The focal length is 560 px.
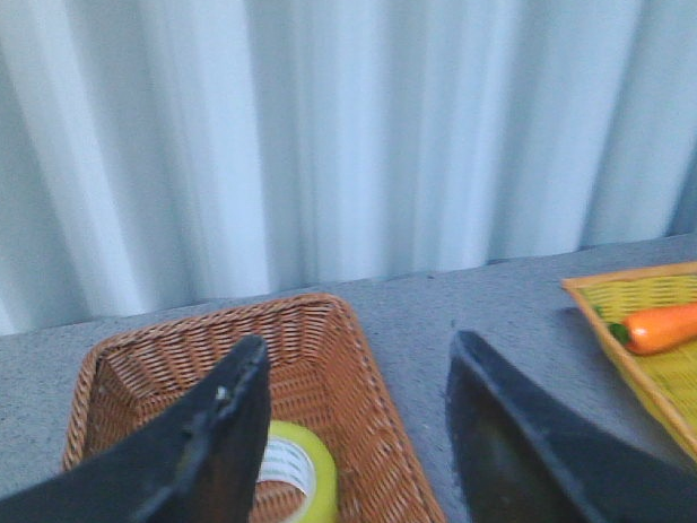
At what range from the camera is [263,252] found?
65.1 centimetres

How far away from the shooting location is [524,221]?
715mm

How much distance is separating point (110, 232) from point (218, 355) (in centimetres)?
18.9

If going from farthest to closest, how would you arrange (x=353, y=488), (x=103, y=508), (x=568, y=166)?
(x=568, y=166)
(x=353, y=488)
(x=103, y=508)

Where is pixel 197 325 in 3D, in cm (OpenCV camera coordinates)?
(-13.6, 5.8, 50.6)

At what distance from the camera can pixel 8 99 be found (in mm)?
520

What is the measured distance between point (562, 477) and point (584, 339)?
0.566 metres

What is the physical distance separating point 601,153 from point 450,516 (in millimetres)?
461

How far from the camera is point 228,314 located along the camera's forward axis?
517 mm

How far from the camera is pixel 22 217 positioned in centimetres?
57.1

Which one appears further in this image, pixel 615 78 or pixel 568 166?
pixel 568 166

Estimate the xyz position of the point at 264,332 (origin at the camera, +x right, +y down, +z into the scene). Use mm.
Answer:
(-79, 67, 529)

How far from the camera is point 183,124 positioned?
57.6 centimetres

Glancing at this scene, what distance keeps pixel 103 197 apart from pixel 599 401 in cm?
51.8

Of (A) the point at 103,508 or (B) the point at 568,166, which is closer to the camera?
(A) the point at 103,508

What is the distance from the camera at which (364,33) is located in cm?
55.6

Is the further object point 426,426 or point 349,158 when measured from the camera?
point 349,158

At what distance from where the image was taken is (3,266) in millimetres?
571

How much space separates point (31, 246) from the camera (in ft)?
1.927

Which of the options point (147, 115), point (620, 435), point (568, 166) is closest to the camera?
point (620, 435)

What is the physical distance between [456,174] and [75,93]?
0.413 metres

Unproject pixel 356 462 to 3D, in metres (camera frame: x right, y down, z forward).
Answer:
(0.006, 0.156, 0.441)

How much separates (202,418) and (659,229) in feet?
2.653
